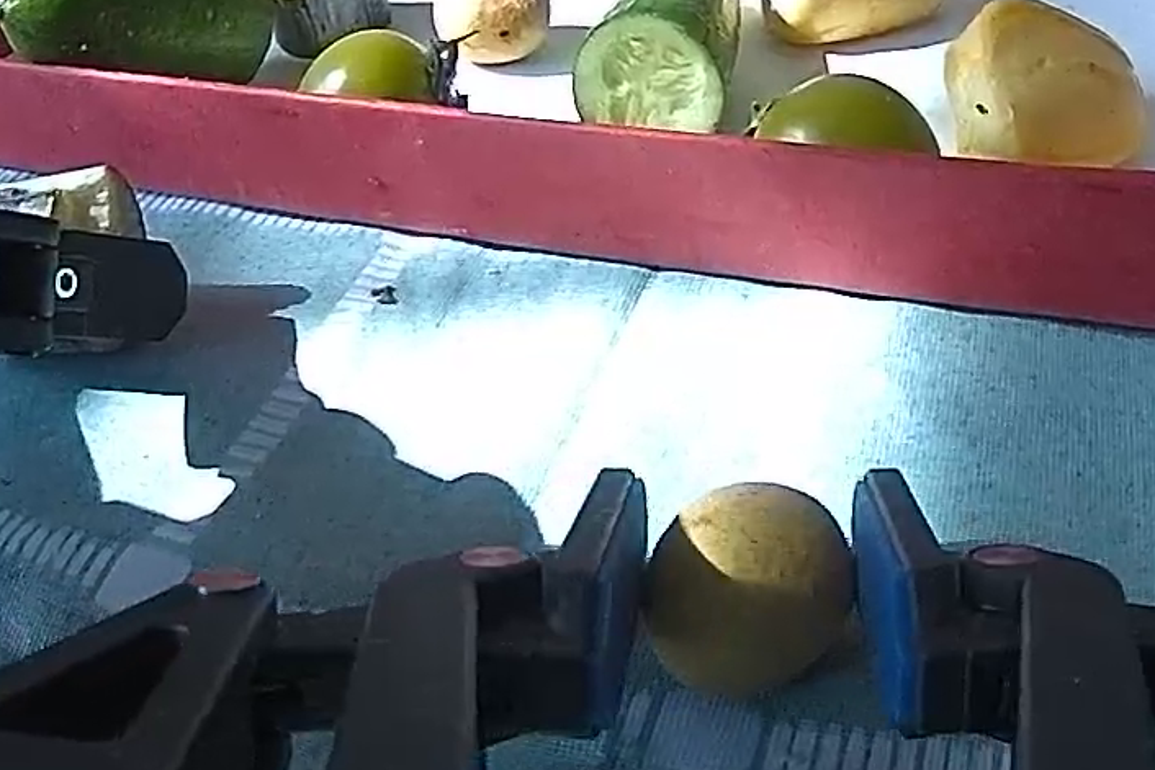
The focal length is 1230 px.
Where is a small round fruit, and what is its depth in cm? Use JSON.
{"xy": [853, 111], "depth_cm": 22.7}
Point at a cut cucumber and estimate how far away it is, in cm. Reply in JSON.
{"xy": [661, 53], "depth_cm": 26.2}
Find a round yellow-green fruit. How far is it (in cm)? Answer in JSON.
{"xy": [753, 576], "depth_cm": 12.6}
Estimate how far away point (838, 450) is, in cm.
19.7
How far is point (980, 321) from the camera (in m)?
0.223
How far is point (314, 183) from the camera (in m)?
0.248
